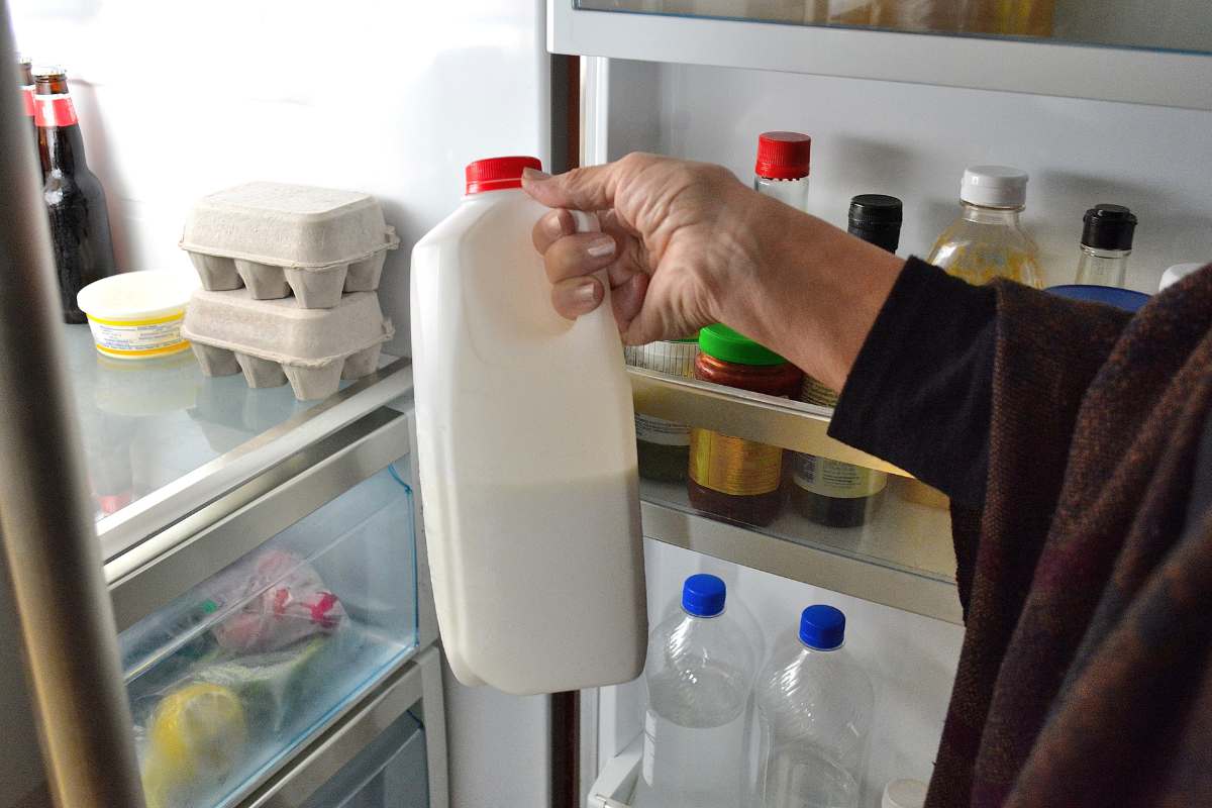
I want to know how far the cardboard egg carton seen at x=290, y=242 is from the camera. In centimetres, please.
Approximately 113.8cm.
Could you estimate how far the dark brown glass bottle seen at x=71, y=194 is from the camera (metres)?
About 1.298m from the camera.
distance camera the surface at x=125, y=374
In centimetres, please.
Depth: 126.1cm.
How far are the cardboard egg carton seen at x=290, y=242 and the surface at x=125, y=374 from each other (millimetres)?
Around 213mm, point to point.
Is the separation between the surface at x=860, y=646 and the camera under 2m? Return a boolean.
true
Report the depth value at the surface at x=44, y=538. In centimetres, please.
Close to 66.9cm.
